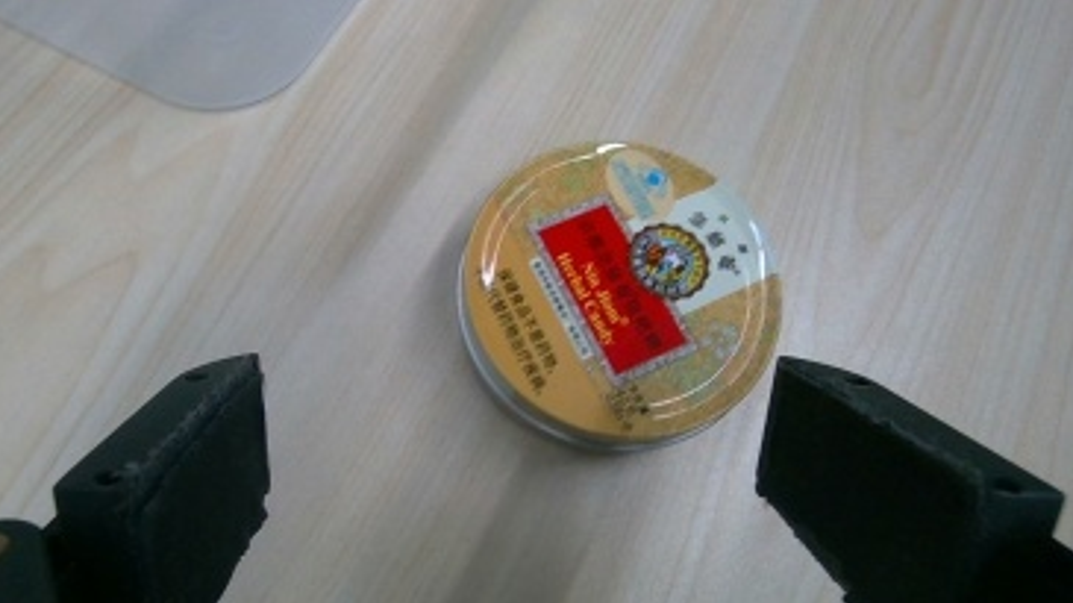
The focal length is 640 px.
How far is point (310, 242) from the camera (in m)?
0.165
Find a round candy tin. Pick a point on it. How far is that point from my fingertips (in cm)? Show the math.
Where the fingertips would meet: at (513, 392), depth ≈ 11.4 cm
Round candy tin: at (621, 277), depth ≈ 14.0 cm
Ahead = object depth - fingertip depth = 14.0 - 11.4 = 2.6 cm
Right of the fingertips ≈ 2.6 cm
Down from the fingertips ≈ -2.3 cm
Straight-line distance = √(ahead² + right² + down²) = √(2.6² + 2.6² + (-2.3)²) = 4.3 cm
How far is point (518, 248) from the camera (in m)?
0.140
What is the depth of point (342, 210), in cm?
16.8
